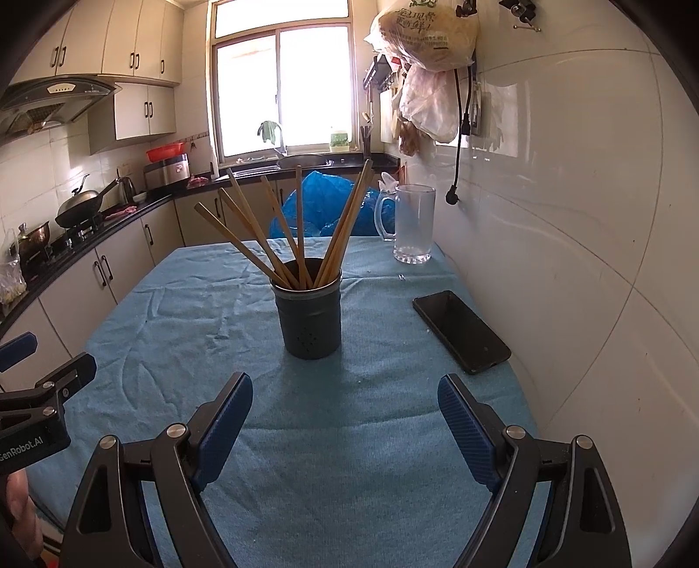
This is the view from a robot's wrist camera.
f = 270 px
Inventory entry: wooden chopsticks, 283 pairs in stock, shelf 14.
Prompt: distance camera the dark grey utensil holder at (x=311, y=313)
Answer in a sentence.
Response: It's 28.3 cm away.

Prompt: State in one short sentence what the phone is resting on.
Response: The phone is resting on the blue tablecloth.

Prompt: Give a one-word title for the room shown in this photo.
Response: Kitchen

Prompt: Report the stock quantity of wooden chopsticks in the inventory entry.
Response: 283 pairs

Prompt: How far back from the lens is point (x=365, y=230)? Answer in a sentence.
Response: Point (x=365, y=230) sits about 70.0 cm away.

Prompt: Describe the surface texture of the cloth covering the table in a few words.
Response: creased and wrinkled

